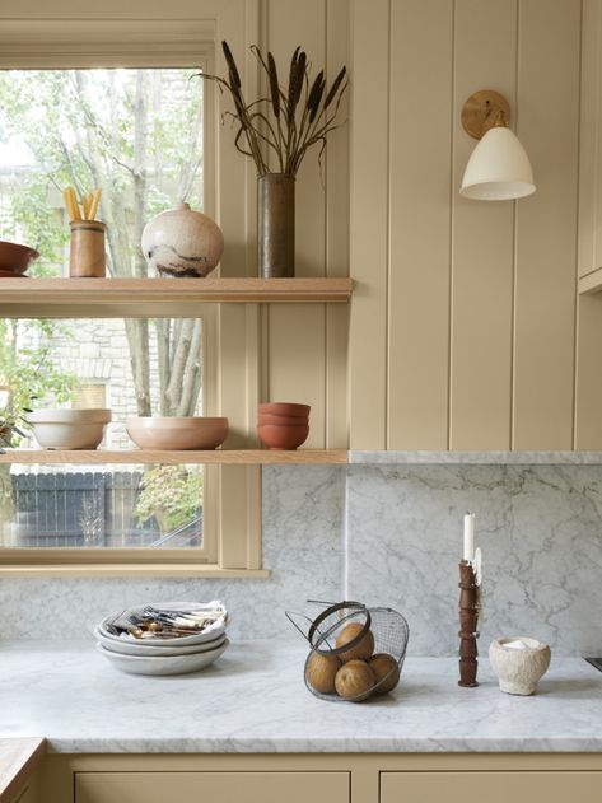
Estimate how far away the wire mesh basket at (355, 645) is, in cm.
180.2
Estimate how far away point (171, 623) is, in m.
1.931
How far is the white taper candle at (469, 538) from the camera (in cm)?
191.4
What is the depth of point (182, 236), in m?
2.016
